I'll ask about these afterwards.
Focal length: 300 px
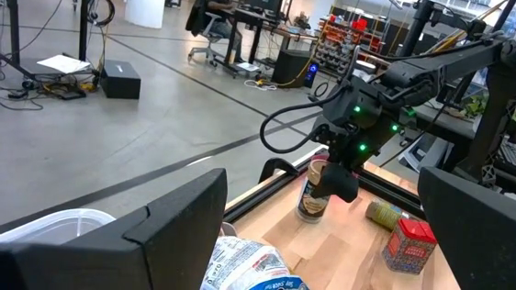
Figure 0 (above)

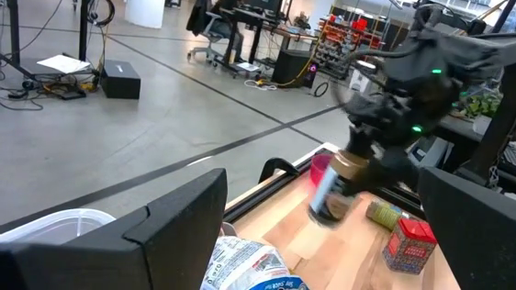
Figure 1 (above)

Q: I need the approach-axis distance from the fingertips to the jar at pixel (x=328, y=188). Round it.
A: Approximately 28 cm.
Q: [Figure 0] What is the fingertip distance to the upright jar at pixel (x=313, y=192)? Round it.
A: 45 cm in a straight line.
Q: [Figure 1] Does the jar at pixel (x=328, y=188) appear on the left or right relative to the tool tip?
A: From what I can see, right.
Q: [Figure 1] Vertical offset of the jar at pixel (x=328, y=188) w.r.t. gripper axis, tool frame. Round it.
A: A correction of 18 cm down.
